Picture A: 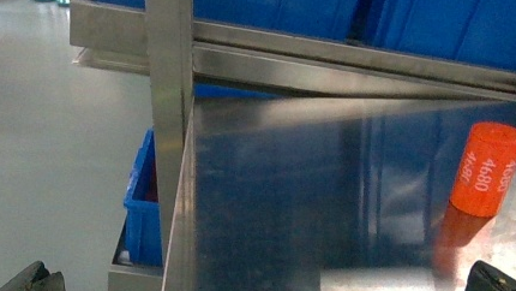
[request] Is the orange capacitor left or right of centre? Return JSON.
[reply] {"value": "right"}
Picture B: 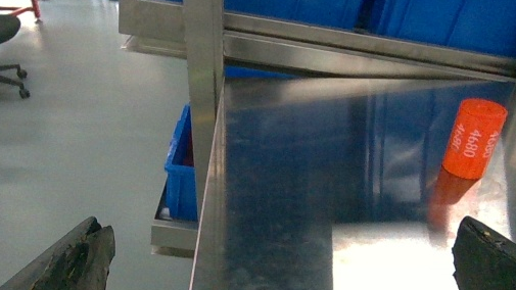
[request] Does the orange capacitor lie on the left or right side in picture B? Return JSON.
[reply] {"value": "right"}
